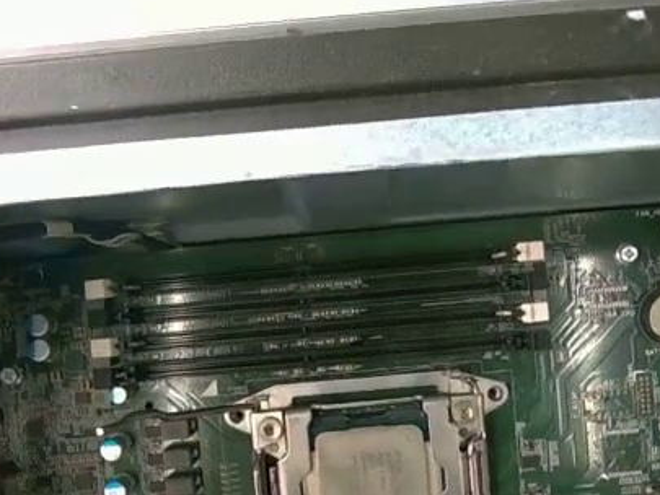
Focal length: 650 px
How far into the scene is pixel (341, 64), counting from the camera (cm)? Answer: Looks like 8.7cm.
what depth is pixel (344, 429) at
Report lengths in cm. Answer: It's 22.4cm away.
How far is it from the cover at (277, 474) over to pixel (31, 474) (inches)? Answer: Best guess: 3.6in.
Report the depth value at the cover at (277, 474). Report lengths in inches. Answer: About 8.8in from the camera.
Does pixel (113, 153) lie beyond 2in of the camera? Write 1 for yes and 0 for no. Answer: 1
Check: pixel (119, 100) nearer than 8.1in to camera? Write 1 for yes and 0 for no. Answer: 1
